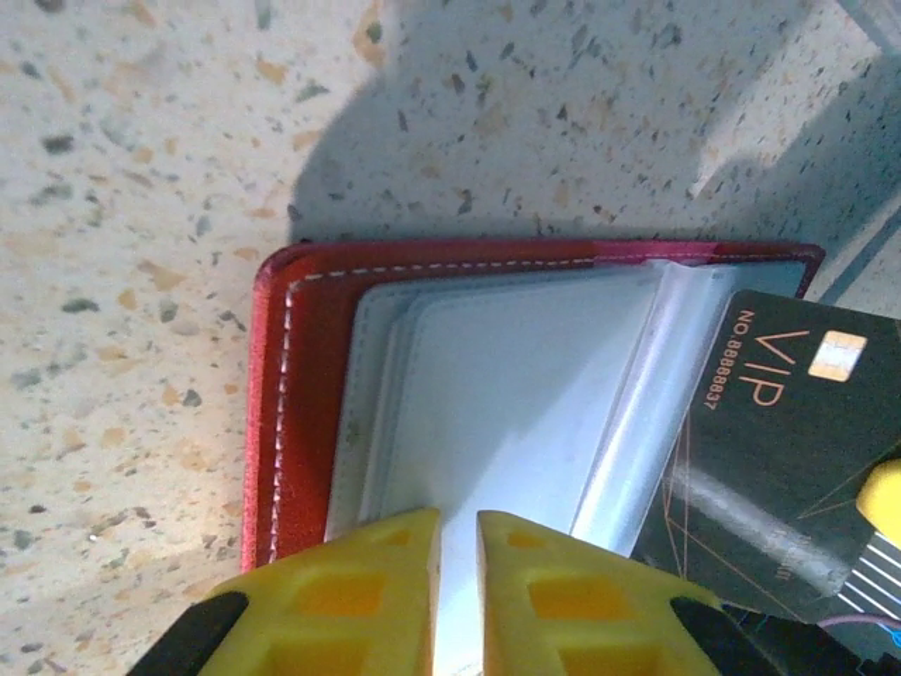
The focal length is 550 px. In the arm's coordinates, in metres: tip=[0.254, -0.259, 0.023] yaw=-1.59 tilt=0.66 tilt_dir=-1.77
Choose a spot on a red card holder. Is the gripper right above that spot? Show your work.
Red card holder: pixel (311, 285)
Where the gripper would land: (445, 524)
Gap right in the picture ≈ -0.015 m
Gap up in the picture ≈ 0.051 m
Picture right, in the arm's axes = (cos(yaw), sin(yaw)) = (cos(-1.59), sin(-1.59)) = (-0.019, -1.000)
Picture up, in the arm's axes = (-sin(yaw), cos(yaw)) = (1.000, -0.019)
Move = gap right × picture right + gap up × picture up = -0.015 × (-0.019, -1.000) + 0.051 × (1.000, -0.019) = (0.051, 0.014) m
Goal = tip + move = (0.254, -0.259) + (0.051, 0.014) = (0.305, -0.245) m
Distance to move = √(0.051² + 0.014²) = 0.053 m
Lined up (within 0.02 m)? 0.053 ≥ 0.02, so no
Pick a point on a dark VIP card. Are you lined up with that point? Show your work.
Dark VIP card: pixel (793, 418)
Where the gripper would land: (445, 524)
Gap right in the picture ≈ 0.085 m
Gap up in the picture ≈ -0.006 m, after correcting for the viewing angle (in raw pixels, the point is above the landing spot)
Picture right, in the arm's axes = (cos(yaw), sin(yaw)) = (cos(-1.59), sin(-1.59)) = (-0.019, -1.000)
Picture up, in the arm's axes = (-sin(yaw), cos(yaw)) = (1.000, -0.019)
Move = gap right × picture right + gap up × picture up = 0.085 × (-0.019, -1.000) + (-0.006) × (1.000, -0.019) = (-0.008, -0.085) m
Goal = tip + move = (0.254, -0.259) + (-0.008, -0.085) = (0.246, -0.344) m
Distance to move = √((-0.008)² + (-0.085)²) = 0.085 m
Lined up (within 0.02 m)? 0.085 ≥ 0.02, so no
